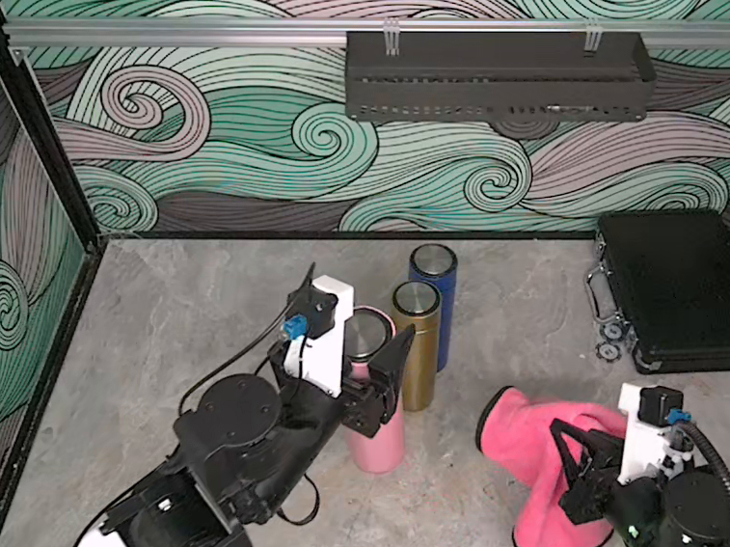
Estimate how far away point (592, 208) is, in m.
1.244
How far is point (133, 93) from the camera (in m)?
1.063
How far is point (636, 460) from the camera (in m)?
0.636
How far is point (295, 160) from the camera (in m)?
1.175
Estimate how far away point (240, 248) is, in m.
1.220
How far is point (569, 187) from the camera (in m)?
1.207
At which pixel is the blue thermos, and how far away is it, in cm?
(435, 263), 90.2 cm
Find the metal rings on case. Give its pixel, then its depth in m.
(617, 339), 1.092 m
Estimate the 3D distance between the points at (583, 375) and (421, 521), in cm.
34.4
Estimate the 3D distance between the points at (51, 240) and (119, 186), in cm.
14.2
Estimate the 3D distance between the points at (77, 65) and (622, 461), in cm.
91.2
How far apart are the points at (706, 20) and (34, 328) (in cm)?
109.9
